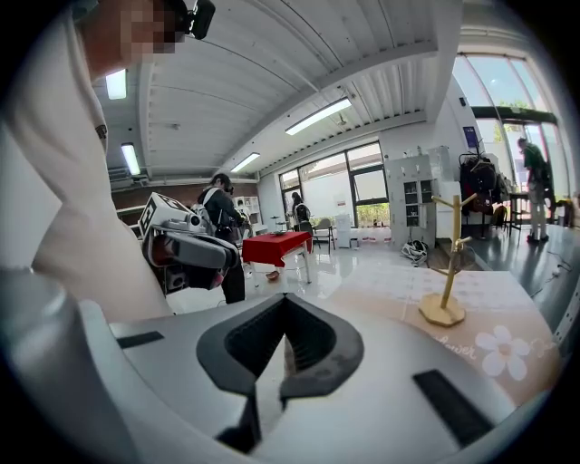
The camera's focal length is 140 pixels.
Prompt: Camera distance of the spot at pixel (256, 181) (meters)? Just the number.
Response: 5.269

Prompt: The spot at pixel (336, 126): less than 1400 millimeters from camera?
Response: Nope

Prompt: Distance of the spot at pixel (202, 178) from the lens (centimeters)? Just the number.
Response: 389.4

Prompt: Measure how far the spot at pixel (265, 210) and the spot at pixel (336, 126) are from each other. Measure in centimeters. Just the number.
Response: 386.5

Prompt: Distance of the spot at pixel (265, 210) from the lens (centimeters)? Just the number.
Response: 551.8

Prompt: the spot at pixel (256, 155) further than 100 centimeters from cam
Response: Yep

